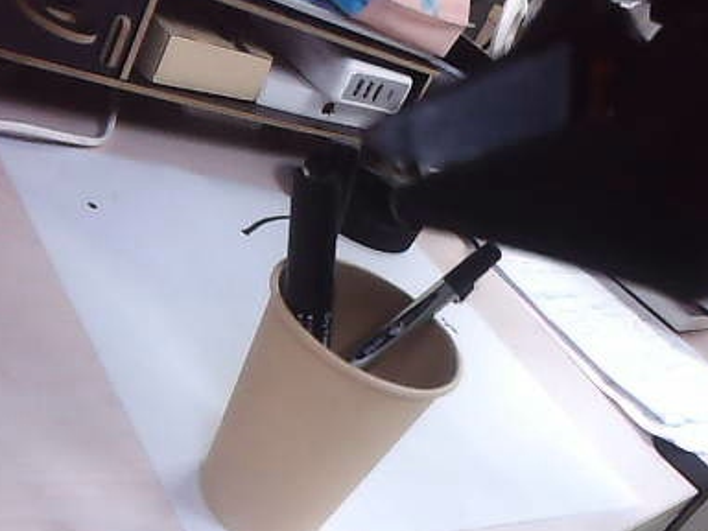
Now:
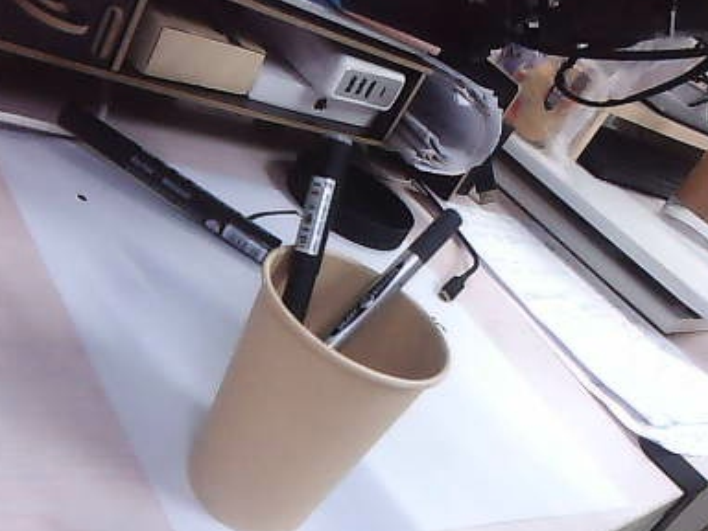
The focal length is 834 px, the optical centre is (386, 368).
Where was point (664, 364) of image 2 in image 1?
[677, 362]
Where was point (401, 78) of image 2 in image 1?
[407, 81]
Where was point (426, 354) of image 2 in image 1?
[438, 362]
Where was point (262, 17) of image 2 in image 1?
[268, 23]
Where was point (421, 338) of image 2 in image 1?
[432, 344]
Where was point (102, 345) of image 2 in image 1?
[114, 352]
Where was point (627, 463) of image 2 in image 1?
[641, 463]
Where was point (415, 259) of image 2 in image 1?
moved
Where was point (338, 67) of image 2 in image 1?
[345, 71]
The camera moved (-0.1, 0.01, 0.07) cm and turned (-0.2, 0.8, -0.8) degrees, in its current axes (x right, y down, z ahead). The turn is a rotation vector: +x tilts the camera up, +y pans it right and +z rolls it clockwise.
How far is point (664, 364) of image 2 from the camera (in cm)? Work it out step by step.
Match in image 1: (677, 362)
Lens distortion: small
Without the rotation = (677, 362) rotated by (0.2, -0.8, 0.8) degrees = (664, 363)
Shift in y = 363 - 364 = -1 px, too small to triangulate
Estimated depth: about 74.4 cm
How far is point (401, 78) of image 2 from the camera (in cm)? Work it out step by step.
Match in image 1: (407, 81)
Lens distortion: small
Without the rotation = (407, 81) rotated by (0.2, -0.8, 0.8) degrees = (399, 78)
Shift in x = 399 - 401 = -2 px, too small to triangulate
Estimated depth: about 63.2 cm
